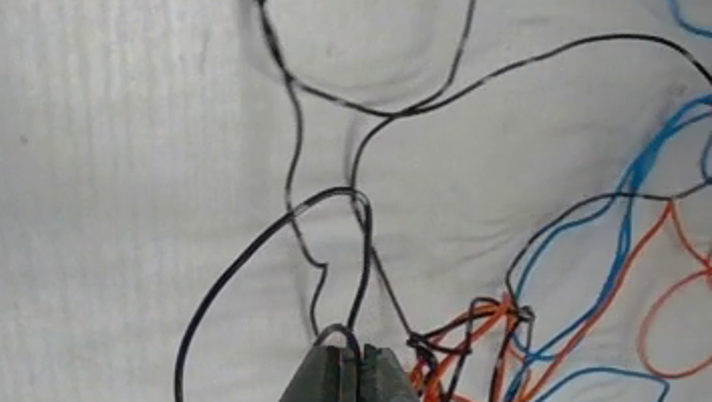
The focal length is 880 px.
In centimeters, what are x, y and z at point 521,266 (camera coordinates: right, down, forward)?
(5.7, 2.3, 29.3)

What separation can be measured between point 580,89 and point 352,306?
105 millimetres

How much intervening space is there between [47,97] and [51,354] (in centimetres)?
6.6

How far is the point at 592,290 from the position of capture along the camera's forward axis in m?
0.31

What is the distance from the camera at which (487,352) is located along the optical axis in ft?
0.96

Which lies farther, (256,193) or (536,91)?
(536,91)

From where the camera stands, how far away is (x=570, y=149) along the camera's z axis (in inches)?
11.47

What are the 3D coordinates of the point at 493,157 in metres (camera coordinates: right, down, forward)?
(0.044, -0.013, 0.277)

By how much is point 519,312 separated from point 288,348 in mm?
87

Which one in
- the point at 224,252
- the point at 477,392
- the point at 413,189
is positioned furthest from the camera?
the point at 477,392

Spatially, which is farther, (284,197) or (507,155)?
(507,155)

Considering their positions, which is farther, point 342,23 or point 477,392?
point 477,392

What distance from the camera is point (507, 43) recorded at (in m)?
0.27

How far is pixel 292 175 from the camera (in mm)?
244

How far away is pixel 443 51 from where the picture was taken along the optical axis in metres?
0.26

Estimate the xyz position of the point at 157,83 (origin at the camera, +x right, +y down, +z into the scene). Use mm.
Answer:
(-50, -29, 221)

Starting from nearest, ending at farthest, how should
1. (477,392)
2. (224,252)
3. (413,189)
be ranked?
(224,252)
(413,189)
(477,392)

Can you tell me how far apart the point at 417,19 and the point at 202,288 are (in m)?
0.10

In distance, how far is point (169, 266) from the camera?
23.3 cm

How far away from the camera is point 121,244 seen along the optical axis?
0.23 m

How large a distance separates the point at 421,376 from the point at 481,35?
0.364ft

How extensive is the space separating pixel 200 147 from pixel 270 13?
0.04m

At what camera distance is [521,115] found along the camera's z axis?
0.912 feet
